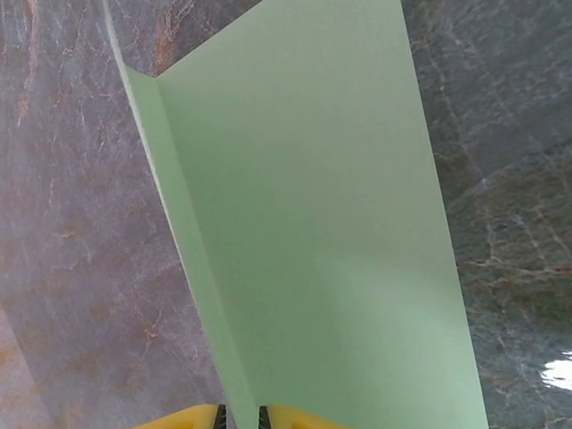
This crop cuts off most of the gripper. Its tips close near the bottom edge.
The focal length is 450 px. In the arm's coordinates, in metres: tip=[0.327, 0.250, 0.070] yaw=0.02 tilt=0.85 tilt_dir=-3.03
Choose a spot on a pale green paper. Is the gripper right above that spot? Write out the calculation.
Pale green paper: at (284, 134)
Going straight down, the gripper lands at: (377, 326)
Error right in the image ≈ -0.038 m
Error up in the image ≈ 0.045 m
Image right, in the arm's axes = (cos(yaw), sin(yaw)) = (cos(0.02), sin(0.02)) = (1.000, 0.020)
Image up, in the arm's axes = (-sin(yaw), cos(yaw)) = (-0.020, 1.000)
Move = error right × image right + error up × image up = -0.038 × (1.000, 0.020) + 0.045 × (-0.020, 1.000) = (-0.039, 0.044) m
New position = tip + move = (0.327, 0.250) + (-0.039, 0.044) = (0.288, 0.294) m
Distance to move = √((-0.039)² + 0.044²) = 0.059 m
Lined up (within 0.02 m)? 0.059 ≥ 0.02, so no
